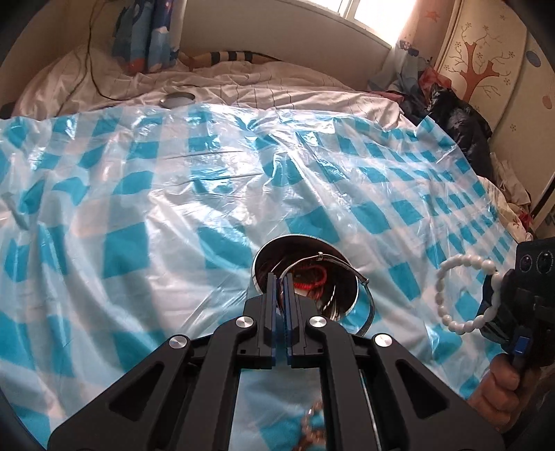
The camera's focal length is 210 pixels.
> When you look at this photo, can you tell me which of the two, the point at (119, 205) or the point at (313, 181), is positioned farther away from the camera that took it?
point at (313, 181)
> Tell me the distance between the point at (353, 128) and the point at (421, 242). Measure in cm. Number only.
37.3
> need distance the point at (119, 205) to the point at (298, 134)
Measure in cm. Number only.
35.7
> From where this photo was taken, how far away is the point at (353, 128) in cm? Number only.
52.1
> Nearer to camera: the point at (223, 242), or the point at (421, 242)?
point at (223, 242)
